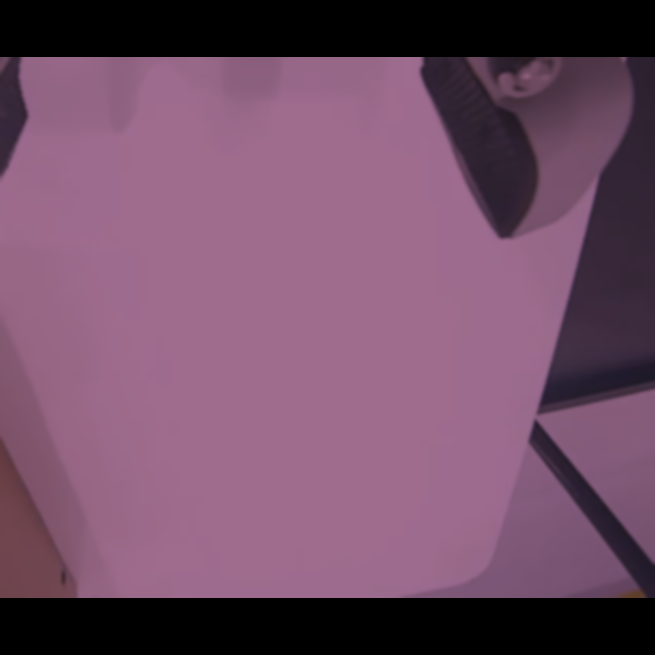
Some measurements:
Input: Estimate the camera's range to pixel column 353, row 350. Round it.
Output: 31 cm.
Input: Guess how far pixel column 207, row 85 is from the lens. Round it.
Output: 20 cm.
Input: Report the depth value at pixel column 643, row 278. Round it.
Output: 66 cm.
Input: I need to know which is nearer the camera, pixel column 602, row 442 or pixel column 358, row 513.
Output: Pixel column 358, row 513.
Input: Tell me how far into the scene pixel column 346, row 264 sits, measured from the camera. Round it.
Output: 28 cm.
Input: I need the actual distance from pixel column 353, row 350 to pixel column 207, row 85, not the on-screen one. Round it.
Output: 18 cm.
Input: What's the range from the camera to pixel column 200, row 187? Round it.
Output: 23 cm.
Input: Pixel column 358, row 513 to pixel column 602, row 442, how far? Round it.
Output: 141 cm.
